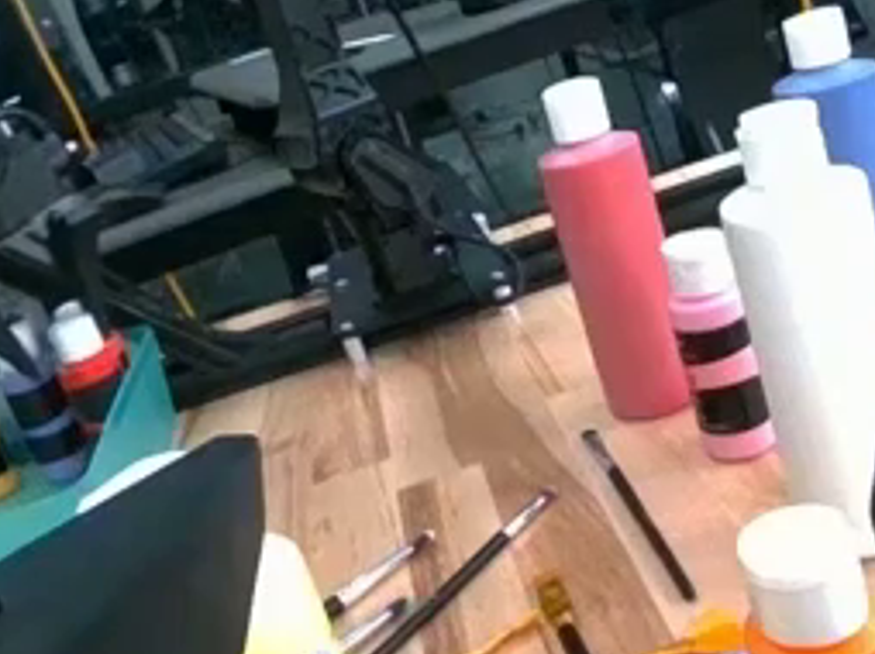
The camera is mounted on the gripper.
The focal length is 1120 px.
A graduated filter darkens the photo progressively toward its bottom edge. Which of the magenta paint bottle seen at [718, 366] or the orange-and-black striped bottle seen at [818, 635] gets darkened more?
the orange-and-black striped bottle

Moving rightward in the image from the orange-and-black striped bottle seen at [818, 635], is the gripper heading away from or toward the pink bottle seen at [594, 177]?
away from

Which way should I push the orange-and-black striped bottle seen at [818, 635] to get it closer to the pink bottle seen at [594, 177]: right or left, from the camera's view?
left

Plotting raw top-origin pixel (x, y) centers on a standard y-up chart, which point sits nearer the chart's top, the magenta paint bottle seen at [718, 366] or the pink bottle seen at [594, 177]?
the magenta paint bottle

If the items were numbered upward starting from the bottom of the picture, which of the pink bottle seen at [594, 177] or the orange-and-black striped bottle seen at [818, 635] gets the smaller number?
the orange-and-black striped bottle

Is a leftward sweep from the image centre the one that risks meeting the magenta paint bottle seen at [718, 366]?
no

